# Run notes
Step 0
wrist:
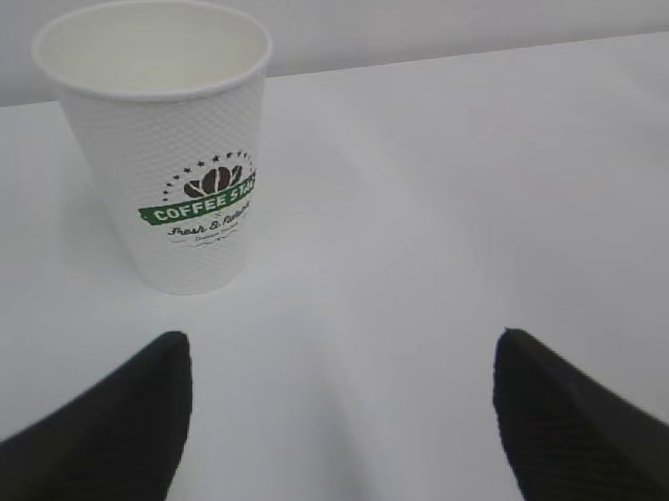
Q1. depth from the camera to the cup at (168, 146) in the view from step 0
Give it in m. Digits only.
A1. 0.183

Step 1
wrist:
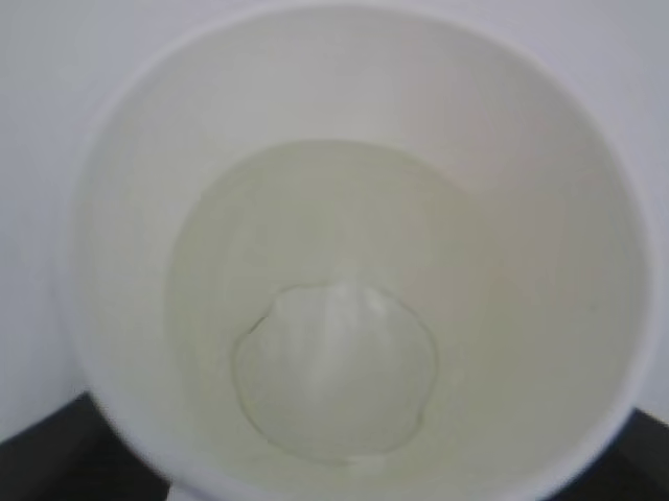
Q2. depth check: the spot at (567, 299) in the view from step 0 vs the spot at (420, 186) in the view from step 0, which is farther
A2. spot at (420, 186) in the view from step 0

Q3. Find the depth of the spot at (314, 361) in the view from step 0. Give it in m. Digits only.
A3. 0.232

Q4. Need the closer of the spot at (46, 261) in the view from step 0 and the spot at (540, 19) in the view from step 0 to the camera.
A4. spot at (46, 261) in the view from step 0

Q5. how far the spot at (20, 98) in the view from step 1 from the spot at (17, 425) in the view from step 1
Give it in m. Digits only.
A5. 0.149

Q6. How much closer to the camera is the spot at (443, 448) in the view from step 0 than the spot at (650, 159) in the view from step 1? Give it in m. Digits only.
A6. 0.034

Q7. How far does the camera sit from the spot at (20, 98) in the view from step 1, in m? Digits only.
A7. 0.237

